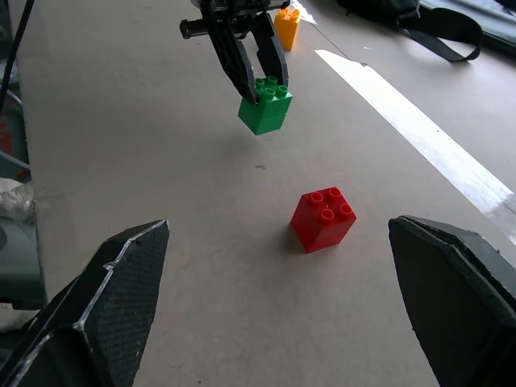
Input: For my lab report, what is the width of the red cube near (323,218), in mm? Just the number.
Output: 44
